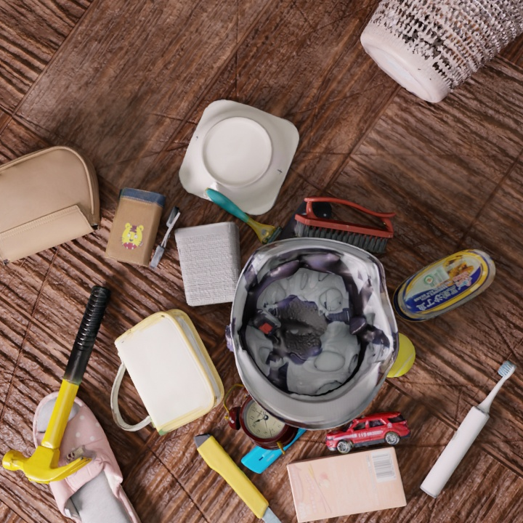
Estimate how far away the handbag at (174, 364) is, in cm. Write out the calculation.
Edge pixels: (131, 326), (181, 426)
Physical size across the view ~ 16.9 cm
Apparent size = sqrt((181 - 131)**2 + (426 - 326)**2) = 112 px
Focal length ~ 670 px
Depth = focal length * physical size / apparent size = 670 * 16.9 / 112 = 101.1 cm
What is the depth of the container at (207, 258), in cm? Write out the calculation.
Edge pixels: (207, 224), (207, 305)
Physical size across the view ~ 12.0 cm
Apparent size = 305 - 224 = 81 px
Depth = focal length * physical size / apparent size = 670 * 12.0 / 81 = 99.3 cm
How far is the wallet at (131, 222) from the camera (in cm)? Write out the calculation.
Edge pixels: (144, 190), (125, 262)
Physical size across the view ~ 11.6 cm
Apparent size = sqrt((144 - 125)**2 + (262 - 190)**2) = 74 px
Depth = focal length * physical size / apparent size = 670 * 11.6 / 74 = 105.0 cm
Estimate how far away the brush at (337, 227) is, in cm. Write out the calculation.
Edge pixels: (295, 215), (393, 236)
Physical size across the view ~ 14.6 cm
Apparent size = sqrt((393 - 295)**2 + (236 - 215)**2) = 100 px
Depth = focal length * physical size / apparent size = 670 * 14.6 / 100 = 97.8 cm
